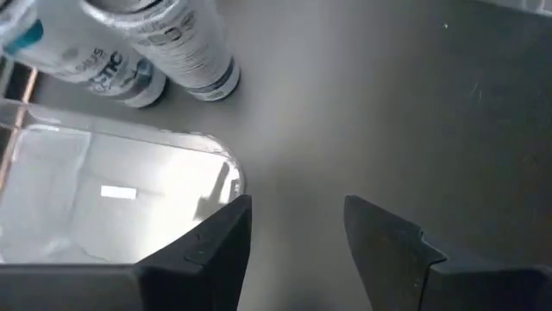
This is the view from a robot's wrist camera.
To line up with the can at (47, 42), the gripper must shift left.
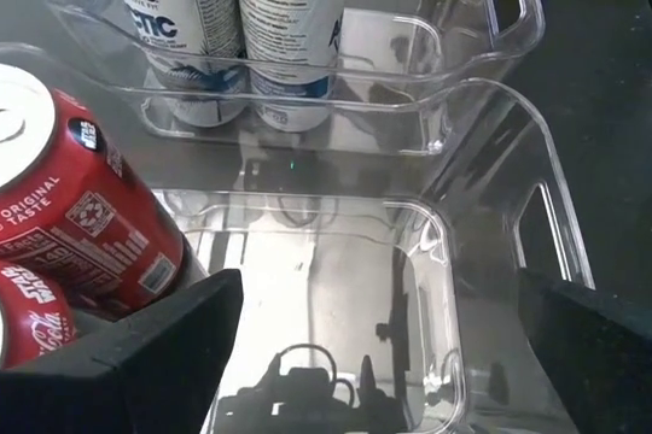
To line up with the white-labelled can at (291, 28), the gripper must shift left.
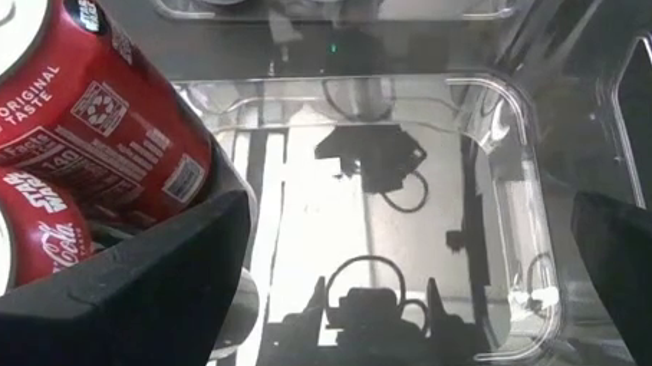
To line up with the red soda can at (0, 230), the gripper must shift left.
